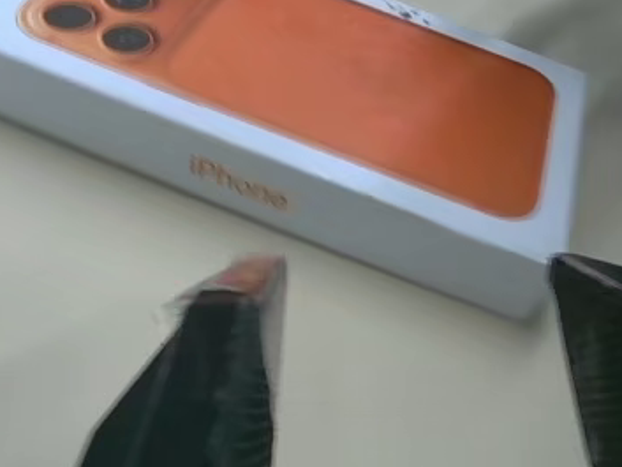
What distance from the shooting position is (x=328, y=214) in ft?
0.642

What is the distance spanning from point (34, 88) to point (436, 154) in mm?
118

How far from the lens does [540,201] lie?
0.641 feet

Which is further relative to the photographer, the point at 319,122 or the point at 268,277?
the point at 319,122

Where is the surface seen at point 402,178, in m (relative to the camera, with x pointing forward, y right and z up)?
(0.191, 0.025, 0.015)

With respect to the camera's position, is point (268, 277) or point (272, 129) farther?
point (272, 129)

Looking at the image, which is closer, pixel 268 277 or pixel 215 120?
pixel 268 277

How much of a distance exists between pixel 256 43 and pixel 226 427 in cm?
16.9

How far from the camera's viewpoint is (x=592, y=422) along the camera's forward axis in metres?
0.086

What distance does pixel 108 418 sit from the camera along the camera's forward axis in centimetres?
7.0

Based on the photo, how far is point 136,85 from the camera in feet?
0.643

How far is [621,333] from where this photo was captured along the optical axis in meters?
0.075

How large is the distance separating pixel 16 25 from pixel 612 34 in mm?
255

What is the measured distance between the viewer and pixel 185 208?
0.704 ft

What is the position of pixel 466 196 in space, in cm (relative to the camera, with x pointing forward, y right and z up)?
(19.1, 4.3, 1.0)

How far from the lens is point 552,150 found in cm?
21.1

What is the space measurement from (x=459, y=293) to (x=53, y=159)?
0.426 feet

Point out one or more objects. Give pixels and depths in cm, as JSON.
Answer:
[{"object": "lid", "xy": [311, 83], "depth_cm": 20.8}]
